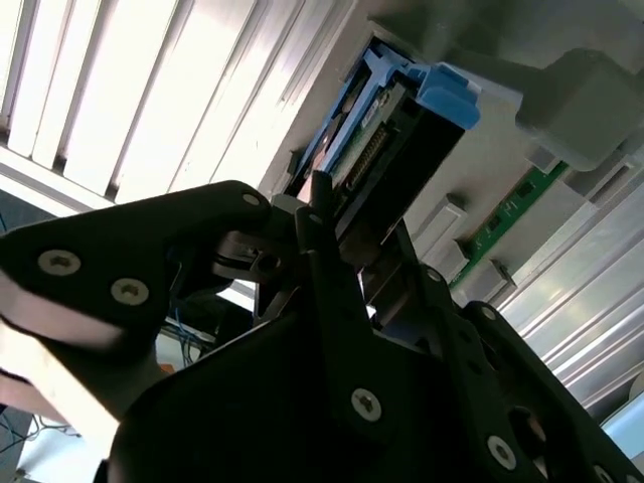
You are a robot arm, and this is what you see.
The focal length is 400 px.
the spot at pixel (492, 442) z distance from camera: 6.9 cm.
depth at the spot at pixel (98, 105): 26.4 cm.
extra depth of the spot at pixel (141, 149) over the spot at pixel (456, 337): 18.6 cm.
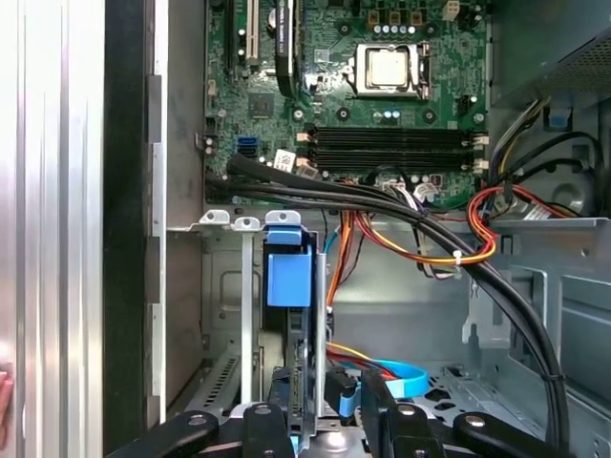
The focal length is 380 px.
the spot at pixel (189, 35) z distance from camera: 28.1 cm.
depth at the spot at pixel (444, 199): 32.9 cm.
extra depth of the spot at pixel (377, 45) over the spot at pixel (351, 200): 6.1 cm.
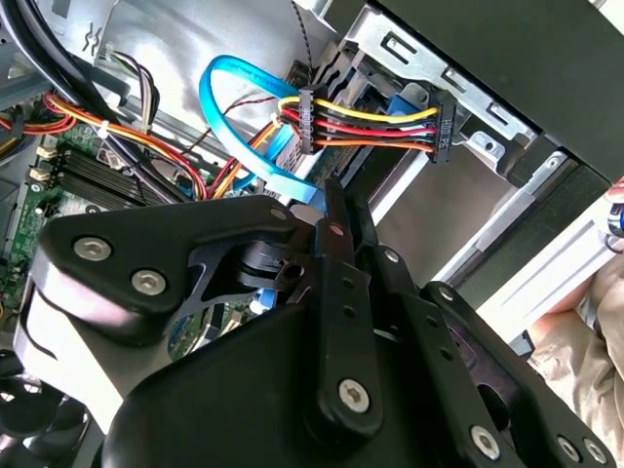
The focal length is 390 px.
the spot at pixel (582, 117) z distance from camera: 13.7 cm.
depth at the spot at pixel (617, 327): 62.8 cm.
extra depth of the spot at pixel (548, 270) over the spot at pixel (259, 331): 32.6 cm.
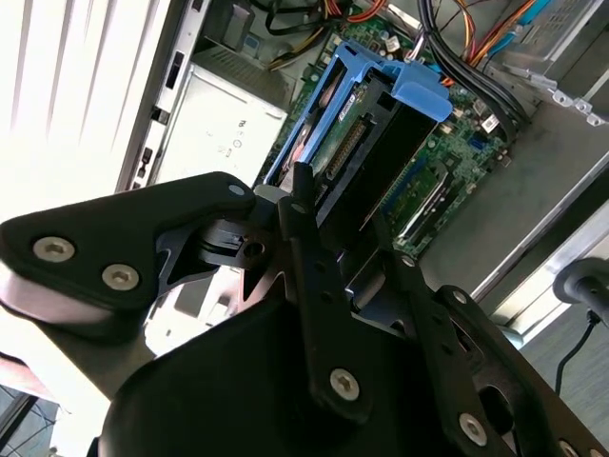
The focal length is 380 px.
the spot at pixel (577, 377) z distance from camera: 194.2 cm.
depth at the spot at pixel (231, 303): 58.0 cm.
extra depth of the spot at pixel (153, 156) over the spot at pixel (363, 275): 17.2 cm.
